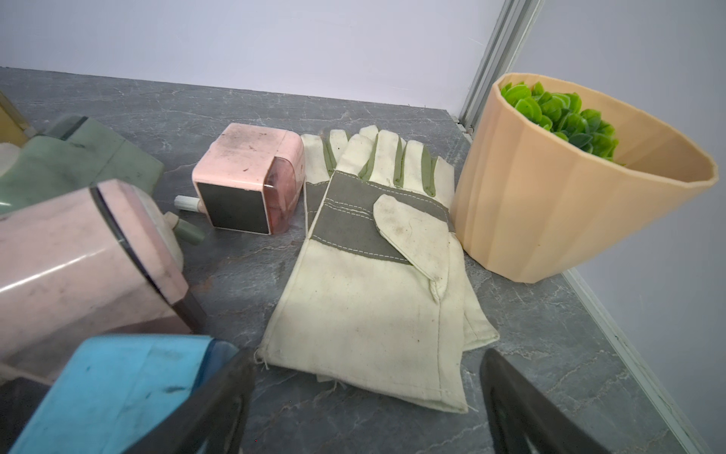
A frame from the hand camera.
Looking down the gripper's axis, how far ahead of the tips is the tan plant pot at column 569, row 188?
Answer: Approximately 3.2 in
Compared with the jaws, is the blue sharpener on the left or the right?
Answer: Left
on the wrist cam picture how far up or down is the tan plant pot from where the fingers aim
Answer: Up: 1.5 in
